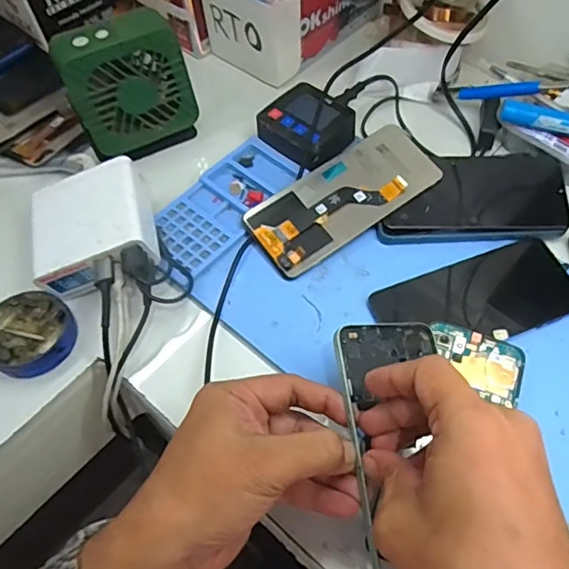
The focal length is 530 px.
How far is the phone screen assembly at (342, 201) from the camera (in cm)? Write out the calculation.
Opposite edges: (264, 250), (418, 147)
True span ~ 15.6 cm
Span in pixels = sqrt((418 - 264)**2 + (250 - 147)**2) = 185 px
Depth = focal length * true span / span in pixels = 530 * 15.6 / 185 = 44.7 cm
